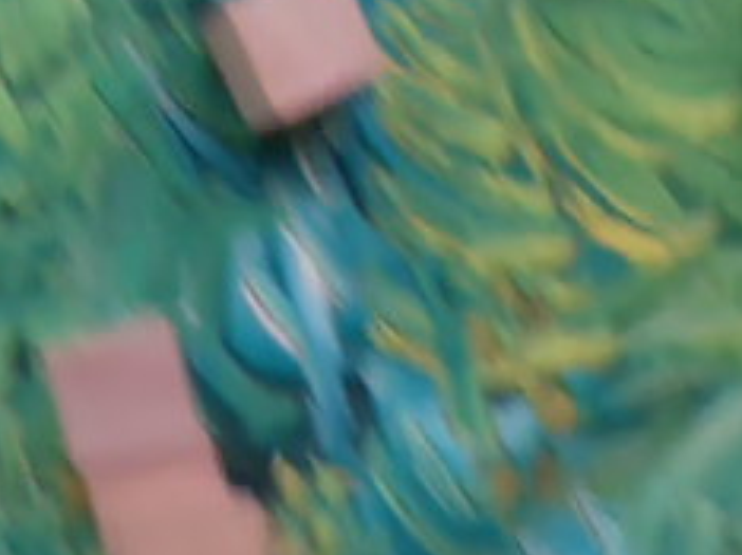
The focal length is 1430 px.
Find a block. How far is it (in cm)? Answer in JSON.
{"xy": [296, 49], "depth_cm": 33.0}
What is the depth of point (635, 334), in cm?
37.9
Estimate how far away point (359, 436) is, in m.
0.367
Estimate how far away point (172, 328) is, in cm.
33.1
